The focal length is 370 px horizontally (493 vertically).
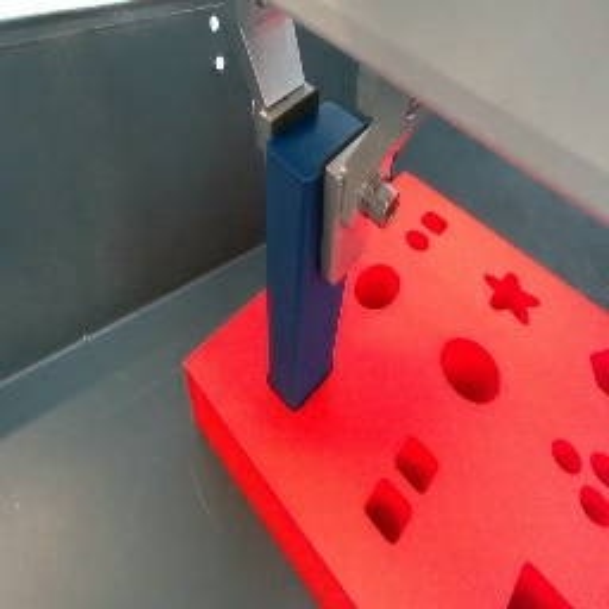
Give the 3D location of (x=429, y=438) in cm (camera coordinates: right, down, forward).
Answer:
(6.9, 5.3, 19.4)

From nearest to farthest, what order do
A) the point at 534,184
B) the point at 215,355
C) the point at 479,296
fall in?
the point at 215,355, the point at 479,296, the point at 534,184

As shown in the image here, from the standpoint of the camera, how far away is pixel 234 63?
10.38 inches

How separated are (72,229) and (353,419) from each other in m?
0.196

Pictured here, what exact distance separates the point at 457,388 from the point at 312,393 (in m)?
0.110

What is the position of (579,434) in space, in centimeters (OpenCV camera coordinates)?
(15.6, 5.4, 20.4)

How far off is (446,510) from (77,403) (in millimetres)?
225

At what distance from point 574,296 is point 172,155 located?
293 mm

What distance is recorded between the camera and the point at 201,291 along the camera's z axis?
0.298 m

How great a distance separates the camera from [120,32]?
219 mm

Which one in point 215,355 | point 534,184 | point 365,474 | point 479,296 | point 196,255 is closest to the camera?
point 365,474

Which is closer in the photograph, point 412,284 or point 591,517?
point 591,517

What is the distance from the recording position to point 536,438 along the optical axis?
199mm

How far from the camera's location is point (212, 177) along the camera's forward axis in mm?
282

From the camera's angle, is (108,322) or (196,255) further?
(196,255)

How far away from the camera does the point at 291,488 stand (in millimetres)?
176

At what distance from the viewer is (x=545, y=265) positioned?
0.308m

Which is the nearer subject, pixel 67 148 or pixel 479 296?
pixel 67 148

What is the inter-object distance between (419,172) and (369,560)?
30.0 cm

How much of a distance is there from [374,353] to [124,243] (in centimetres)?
17.9

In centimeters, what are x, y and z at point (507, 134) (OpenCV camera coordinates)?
(3.9, -2.4, 6.8)

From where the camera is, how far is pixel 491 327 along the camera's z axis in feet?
0.782

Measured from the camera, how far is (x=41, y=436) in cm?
22.7
